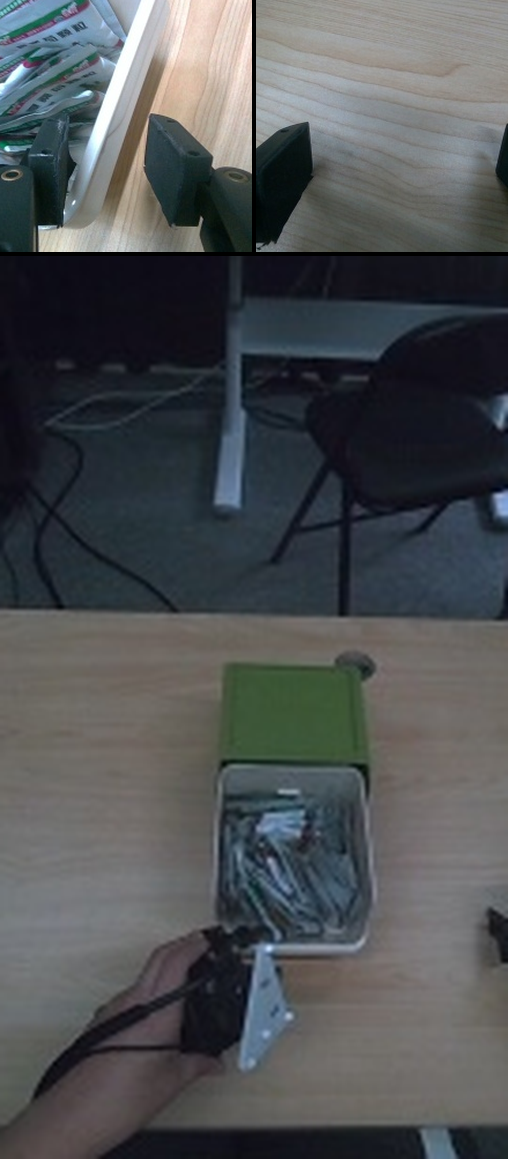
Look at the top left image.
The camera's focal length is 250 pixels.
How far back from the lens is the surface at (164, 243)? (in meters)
I'd say 0.130 meters.

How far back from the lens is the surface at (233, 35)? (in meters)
I'd say 0.158 meters.

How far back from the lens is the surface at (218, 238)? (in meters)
I'd say 0.070 meters.

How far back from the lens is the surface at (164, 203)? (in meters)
I'd say 0.088 meters.

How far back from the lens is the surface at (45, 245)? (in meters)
I'd say 0.158 meters.

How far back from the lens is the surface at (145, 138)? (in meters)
I'd say 0.158 meters.

